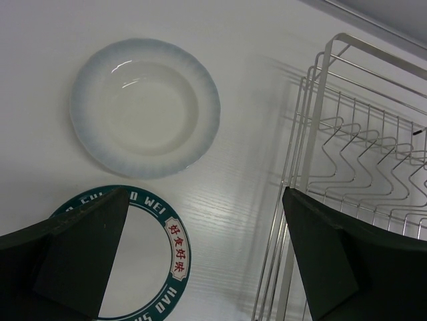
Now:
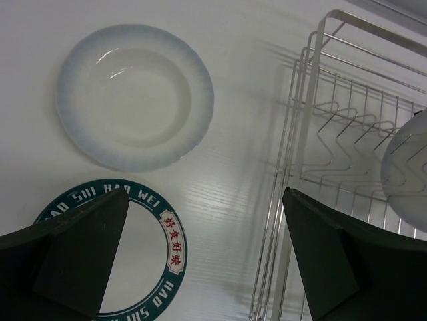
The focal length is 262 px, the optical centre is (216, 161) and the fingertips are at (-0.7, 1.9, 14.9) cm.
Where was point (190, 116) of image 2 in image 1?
[197, 127]
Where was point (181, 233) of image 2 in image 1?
[185, 240]
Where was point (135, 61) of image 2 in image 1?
[146, 73]
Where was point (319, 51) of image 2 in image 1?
[326, 70]
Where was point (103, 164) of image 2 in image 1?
[112, 170]
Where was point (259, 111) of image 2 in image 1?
[264, 124]
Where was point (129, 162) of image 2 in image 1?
[137, 169]
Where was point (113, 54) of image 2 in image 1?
[125, 66]
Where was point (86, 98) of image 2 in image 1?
[98, 107]
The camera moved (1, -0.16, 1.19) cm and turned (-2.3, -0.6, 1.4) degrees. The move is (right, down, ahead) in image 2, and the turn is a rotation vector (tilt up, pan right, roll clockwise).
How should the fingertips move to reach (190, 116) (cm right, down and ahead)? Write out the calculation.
Match in image 1: (197, 127)
Lens distortion: small
Corrected for the turn = (197, 127) rotated by (2.3, 0.6, -1.4) degrees = (199, 117)
Shift in x = 199 - 190 = 9 px, too small to triangulate
Depth ≈ 34.0 cm
Right of the camera = (x - centre x) × depth / focal length = (190 - 216) × 34.0 / 262 = -3.4 cm
Down from the camera = (y - centre y) × depth / focal length = (116 - 161) × 34.0 / 262 = -5.8 cm
From the fingertips = (right, down, depth) - fingertips = (-3.4, -5.8, 34.0) - (-0.7, 1.9, 14.9) = (-2.7, -7.7, 19.1) cm
Between the fingers? no
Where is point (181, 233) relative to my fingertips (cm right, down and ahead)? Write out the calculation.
Match in image 1: (185, 240)
Lens distortion: small, but the parallax is too slight for a reliable depth
Depth ≈ 32.1 cm
Right of the camera = (x - centre x) × depth / focal length = (181 - 216) × 32.1 / 262 = -4.3 cm
Down from the camera = (y - centre y) × depth / focal length = (233 - 161) × 32.1 / 262 = 8.8 cm
From the fingertips = (right, down, depth) - fingertips = (-4.3, 8.8, 32.1) - (-0.7, 1.9, 14.9) = (-3.6, 6.9, 17.2) cm
Between the fingers? no
